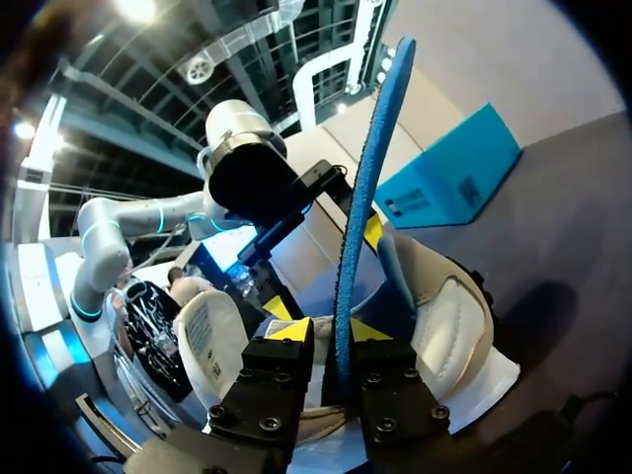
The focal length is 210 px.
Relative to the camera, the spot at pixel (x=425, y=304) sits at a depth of 3.6 in.
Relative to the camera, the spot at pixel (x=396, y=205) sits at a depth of 20.2 in.
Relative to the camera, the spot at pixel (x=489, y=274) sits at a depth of 6.7 in.
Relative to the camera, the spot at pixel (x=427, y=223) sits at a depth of 16.8 in.
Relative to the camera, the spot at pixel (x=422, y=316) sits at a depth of 3.6 in.
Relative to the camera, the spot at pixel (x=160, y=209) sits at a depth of 17.5 in.
